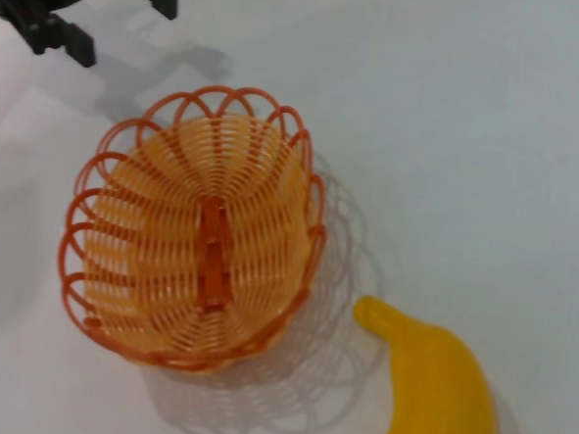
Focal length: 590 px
Camera distance of pixel x=429, y=121? (in cm) Return JSON.
Answer:
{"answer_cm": 35.1}
Quick one: pixel x=166, y=262 or pixel x=92, y=131, which is farther out from the camera? Return JSON.
Answer:
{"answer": "pixel x=92, y=131"}
What's the depth of pixel x=59, y=361 in this frame? (in cm) Return JSON.
Answer:
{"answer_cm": 28.6}
For this photo, is pixel x=439, y=72 or pixel x=462, y=415 closer to the camera? Return JSON.
Answer:
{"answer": "pixel x=462, y=415"}
What is the distance between pixel x=429, y=121 and pixel x=166, y=262, measured point to point? (in cm) Return JSON.
Answer:
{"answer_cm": 17.3}
Say the depth of pixel x=384, y=91. (in cm) Return JSON.
Answer:
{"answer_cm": 38.1}
